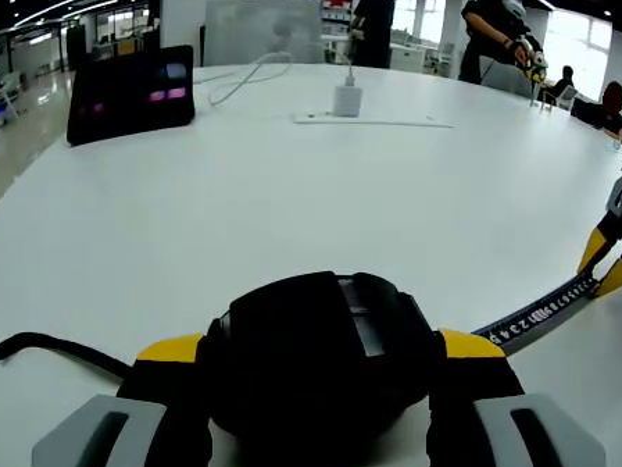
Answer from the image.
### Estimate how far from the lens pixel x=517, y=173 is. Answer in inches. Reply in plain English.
Along the camera's viewing axis, pixel x=517, y=173 is 14.2 inches out.

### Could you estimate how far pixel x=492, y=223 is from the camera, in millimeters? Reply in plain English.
Along the camera's viewing axis, pixel x=492, y=223 is 261 millimeters out.

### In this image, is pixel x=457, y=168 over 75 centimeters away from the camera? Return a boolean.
false

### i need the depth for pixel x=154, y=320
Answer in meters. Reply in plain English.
From where the picture was taken, pixel x=154, y=320 is about 0.162 meters away.

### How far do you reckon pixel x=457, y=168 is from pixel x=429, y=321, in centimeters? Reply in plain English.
The Euclidean distance from pixel x=457, y=168 to pixel x=429, y=321 measures 25.2 centimeters.

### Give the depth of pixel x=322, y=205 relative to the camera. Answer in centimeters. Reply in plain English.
The z-distance from the camera to pixel x=322, y=205 is 26.8 centimeters.

